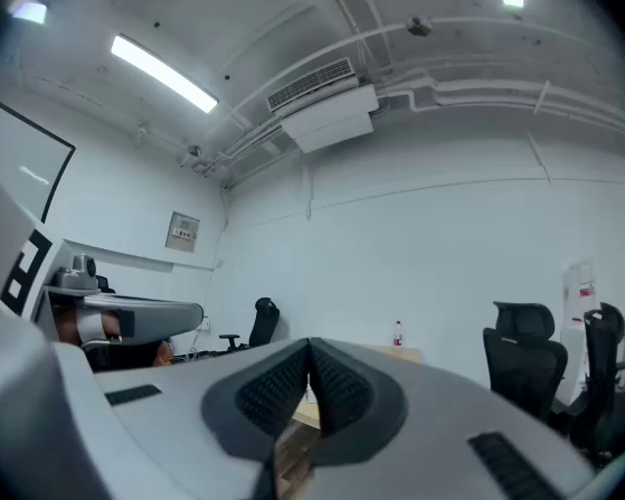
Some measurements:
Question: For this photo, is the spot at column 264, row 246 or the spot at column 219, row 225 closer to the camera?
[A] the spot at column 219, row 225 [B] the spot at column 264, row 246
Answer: B

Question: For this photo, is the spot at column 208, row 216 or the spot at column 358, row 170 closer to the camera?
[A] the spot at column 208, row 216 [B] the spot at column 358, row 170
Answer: B

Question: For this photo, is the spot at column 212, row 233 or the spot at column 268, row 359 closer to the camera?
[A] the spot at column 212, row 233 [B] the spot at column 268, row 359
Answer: B

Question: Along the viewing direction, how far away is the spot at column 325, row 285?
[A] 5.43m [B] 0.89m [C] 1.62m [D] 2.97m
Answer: C

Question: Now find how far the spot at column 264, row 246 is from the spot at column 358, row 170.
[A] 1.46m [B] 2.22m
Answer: A

